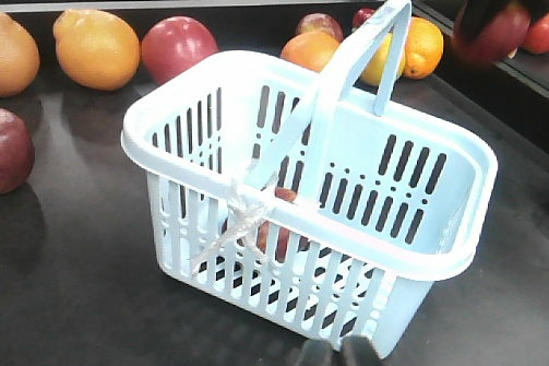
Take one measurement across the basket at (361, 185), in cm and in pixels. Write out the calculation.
Actual size ≈ 29.7 cm
Edges: (156, 250), (490, 146)
Size in pixels = √((490 - 156)² + (250 - 146)²) = 350 px
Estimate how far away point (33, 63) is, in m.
0.63
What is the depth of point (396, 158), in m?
0.50
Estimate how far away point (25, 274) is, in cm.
45.7
